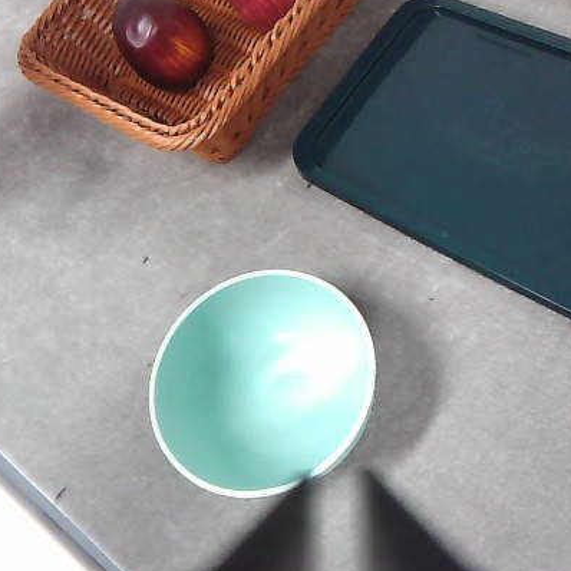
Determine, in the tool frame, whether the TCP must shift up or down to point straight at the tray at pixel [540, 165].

up

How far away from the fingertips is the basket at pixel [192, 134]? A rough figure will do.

0.32 metres

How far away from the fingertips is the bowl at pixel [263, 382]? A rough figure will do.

0.26 metres

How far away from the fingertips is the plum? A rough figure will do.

0.41 metres

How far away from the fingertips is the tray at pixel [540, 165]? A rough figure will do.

0.32 metres

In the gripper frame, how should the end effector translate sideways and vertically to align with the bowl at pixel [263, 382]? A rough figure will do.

left: 0.04 metres; down: 0.09 metres

